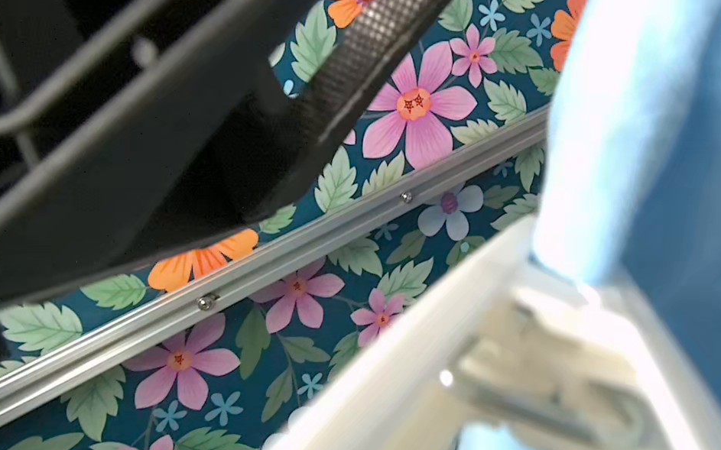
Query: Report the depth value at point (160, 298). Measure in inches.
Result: 20.1 inches.
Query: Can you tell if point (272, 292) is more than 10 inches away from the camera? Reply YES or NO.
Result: YES.
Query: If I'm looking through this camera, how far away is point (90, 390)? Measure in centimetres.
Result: 52.5 centimetres.
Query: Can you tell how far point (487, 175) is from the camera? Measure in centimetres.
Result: 59.2 centimetres.
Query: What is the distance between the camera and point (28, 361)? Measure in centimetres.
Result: 49.9 centimetres.
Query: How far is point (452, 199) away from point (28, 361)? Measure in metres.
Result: 0.408 metres.
